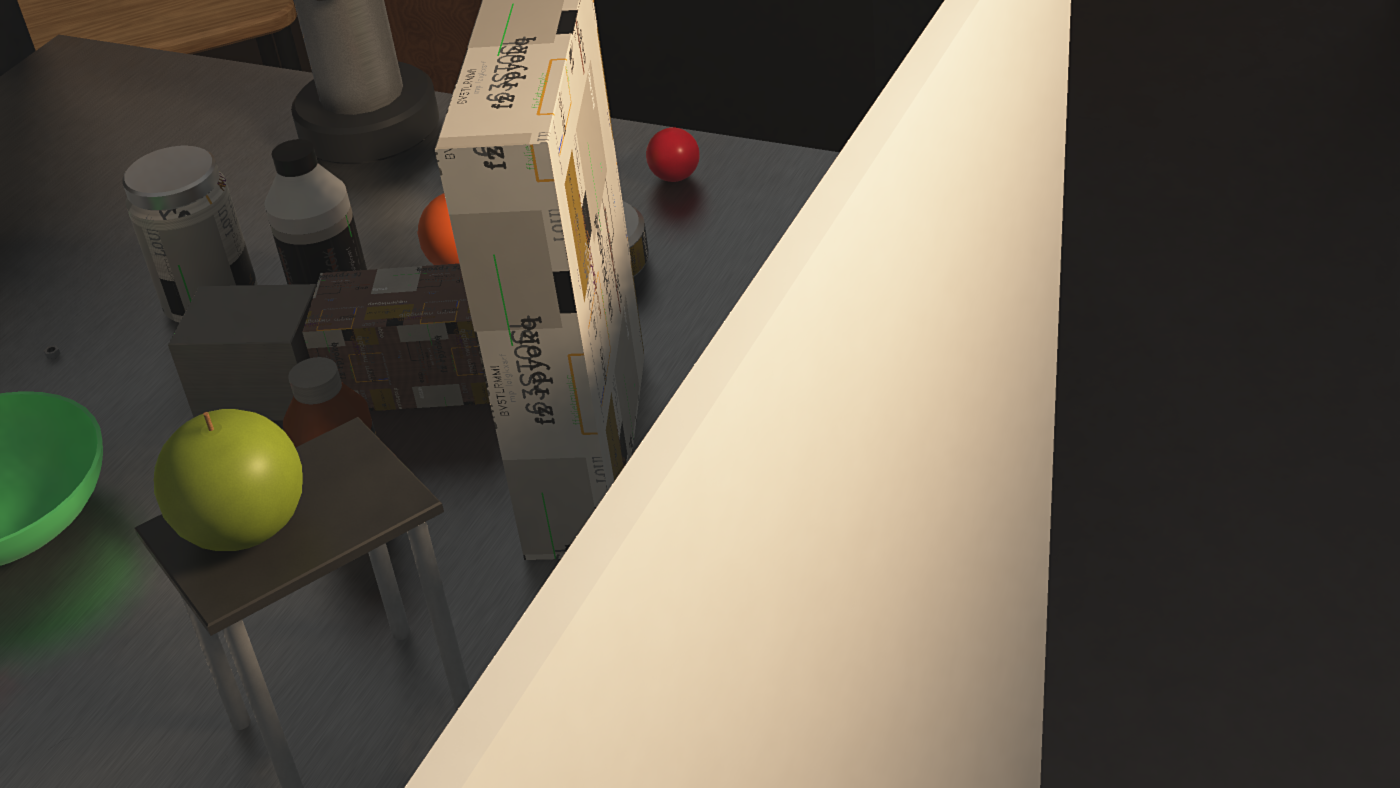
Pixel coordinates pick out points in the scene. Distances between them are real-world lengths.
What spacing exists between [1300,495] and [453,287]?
148.0 cm

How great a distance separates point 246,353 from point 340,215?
0.462ft

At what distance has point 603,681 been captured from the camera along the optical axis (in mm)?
753

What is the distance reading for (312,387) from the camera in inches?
42.91

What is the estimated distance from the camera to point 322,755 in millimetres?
1013

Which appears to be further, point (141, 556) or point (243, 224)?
point (243, 224)

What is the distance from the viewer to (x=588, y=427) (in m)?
1.05

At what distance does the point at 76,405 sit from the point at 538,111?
0.45m

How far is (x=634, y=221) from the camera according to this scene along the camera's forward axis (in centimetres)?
134.0

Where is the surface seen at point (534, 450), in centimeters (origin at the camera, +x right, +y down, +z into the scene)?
(-9.7, 3.3, 106.1)

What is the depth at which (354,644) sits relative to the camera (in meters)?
1.08

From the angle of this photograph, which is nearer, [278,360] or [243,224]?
[278,360]

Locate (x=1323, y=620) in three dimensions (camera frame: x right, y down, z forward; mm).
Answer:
(753, 274, 2175)

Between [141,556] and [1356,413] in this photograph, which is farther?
[1356,413]

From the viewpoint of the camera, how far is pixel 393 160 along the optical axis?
150.9 cm

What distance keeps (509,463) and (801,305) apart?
256 millimetres

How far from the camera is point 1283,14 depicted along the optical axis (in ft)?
10.90

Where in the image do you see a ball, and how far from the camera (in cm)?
[672,154], 141.2 cm
